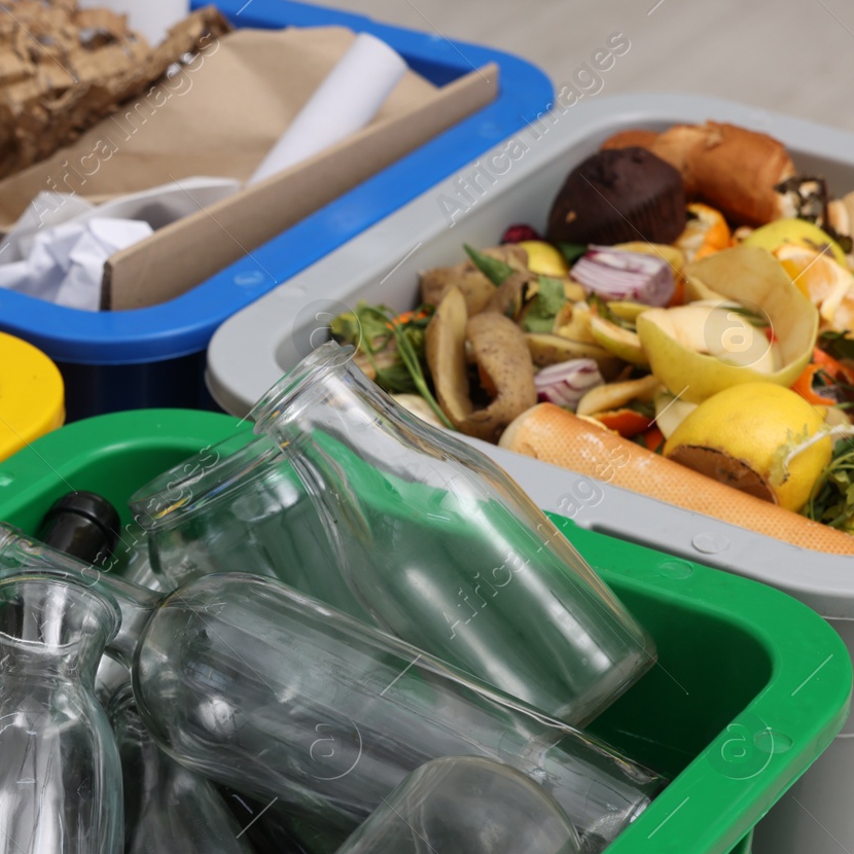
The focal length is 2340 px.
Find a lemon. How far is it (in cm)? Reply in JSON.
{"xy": [754, 442], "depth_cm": 108.4}
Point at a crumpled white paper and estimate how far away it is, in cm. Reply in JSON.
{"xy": [87, 240], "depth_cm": 123.8}
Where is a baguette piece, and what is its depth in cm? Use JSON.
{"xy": [664, 478], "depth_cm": 107.2}
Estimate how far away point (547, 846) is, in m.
0.809
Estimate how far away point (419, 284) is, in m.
1.254
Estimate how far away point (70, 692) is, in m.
0.872
